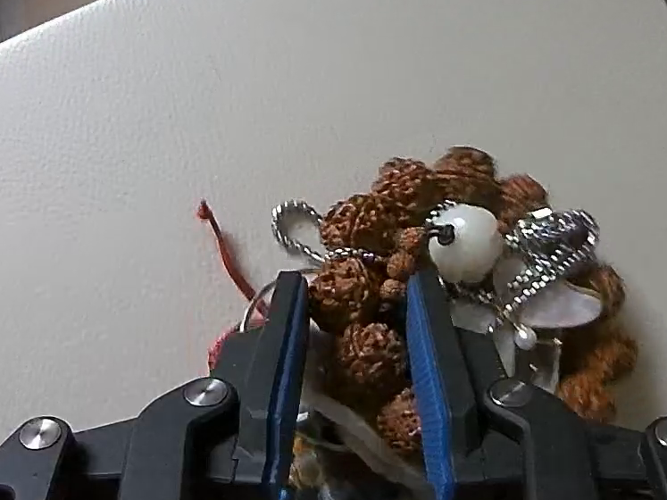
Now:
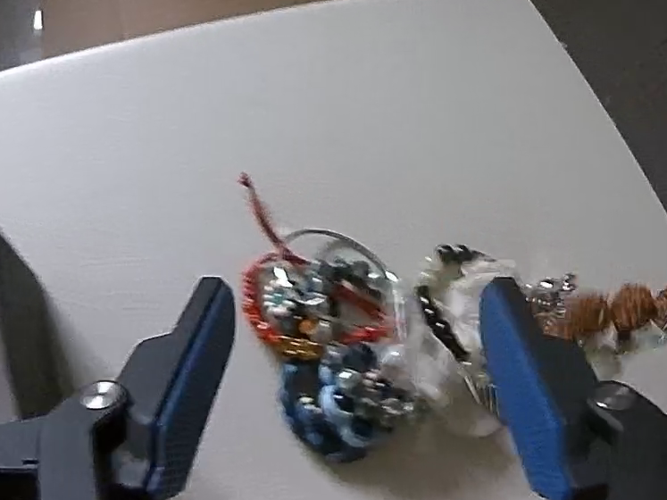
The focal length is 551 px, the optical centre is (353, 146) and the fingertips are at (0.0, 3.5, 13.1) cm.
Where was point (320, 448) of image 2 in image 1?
out of view
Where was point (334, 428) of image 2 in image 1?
out of view
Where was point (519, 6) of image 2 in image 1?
out of view
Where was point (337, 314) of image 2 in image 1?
[336, 438]
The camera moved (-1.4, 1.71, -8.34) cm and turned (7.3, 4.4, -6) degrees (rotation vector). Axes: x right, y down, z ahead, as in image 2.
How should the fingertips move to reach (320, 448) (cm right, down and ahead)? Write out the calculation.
Same point in image 1: out of view, so can't triangulate
Depth by eye ≈ 17.2 cm
Right of the camera ≈ -1.1 cm
Down from the camera ≈ 10.6 cm
Offset = (right, down, depth) - fingertips = (-1.1, 10.6, 17.2) - (0.0, 3.5, 13.1) = (-1.1, 7.1, 4.1) cm
Would closing now pinch that exact spot? no
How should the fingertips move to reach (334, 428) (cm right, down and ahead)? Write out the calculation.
Same point in image 1: out of view, so can't triangulate
Depth by eye ≈ 17.1 cm
Right of the camera ≈ -0.6 cm
Down from the camera ≈ 9.6 cm
Offset = (right, down, depth) - fingertips = (-0.6, 9.6, 17.1) - (0.0, 3.5, 13.1) = (-0.6, 6.1, 4.0) cm
Would closing now pinch that exact spot? no
